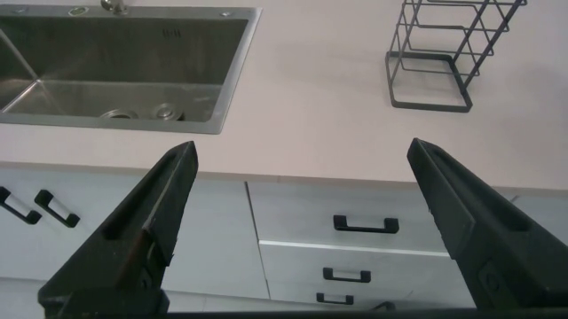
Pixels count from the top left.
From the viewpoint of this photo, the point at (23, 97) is 755 millimetres away.
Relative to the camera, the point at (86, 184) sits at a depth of 404 millimetres.
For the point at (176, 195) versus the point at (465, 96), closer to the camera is the point at (176, 195).
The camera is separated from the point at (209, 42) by 683 millimetres.
